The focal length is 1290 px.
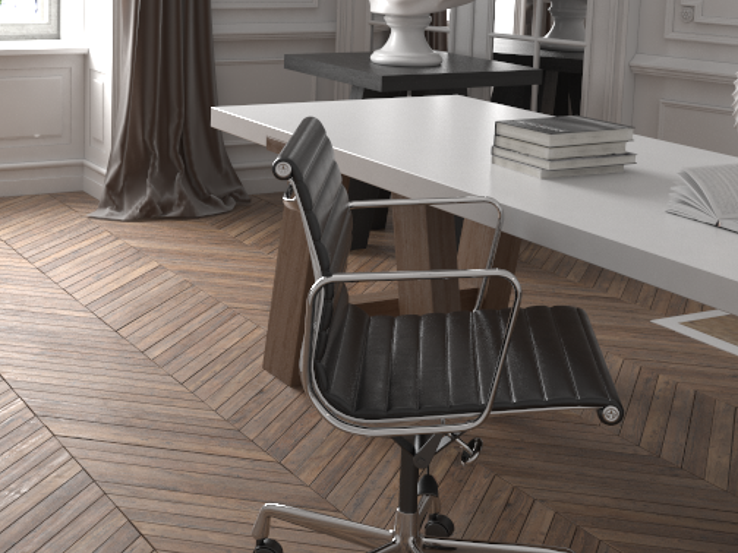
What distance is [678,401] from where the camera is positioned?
3775mm

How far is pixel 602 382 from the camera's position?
2.24 m

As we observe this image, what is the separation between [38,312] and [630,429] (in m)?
1.93

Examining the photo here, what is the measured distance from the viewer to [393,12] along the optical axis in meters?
4.96

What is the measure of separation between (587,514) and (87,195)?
356cm

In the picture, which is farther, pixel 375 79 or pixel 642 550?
pixel 375 79

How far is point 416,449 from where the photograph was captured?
2.30 meters

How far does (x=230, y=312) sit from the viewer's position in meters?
4.36

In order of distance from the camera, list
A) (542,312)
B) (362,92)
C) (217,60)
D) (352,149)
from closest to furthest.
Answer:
(542,312) → (352,149) → (362,92) → (217,60)

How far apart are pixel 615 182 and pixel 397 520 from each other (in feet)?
3.04

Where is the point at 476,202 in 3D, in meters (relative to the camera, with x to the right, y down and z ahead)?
(0.22, -0.15, 2.63)

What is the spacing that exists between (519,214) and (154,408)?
1334 millimetres

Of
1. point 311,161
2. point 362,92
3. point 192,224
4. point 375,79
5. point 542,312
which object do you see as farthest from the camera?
point 192,224

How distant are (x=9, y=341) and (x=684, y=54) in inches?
109

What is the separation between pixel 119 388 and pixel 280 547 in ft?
3.53

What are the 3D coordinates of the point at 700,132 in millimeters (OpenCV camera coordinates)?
(1267, -556, 5032)

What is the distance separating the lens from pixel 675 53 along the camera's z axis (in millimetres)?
5040

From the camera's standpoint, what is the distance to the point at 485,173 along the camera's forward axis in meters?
2.96

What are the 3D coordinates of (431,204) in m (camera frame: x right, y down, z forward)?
(0.13, -0.15, 2.63)

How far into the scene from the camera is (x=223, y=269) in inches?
191

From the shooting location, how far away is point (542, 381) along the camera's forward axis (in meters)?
2.26

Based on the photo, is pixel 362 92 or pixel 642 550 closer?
pixel 642 550

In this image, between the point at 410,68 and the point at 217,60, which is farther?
the point at 217,60
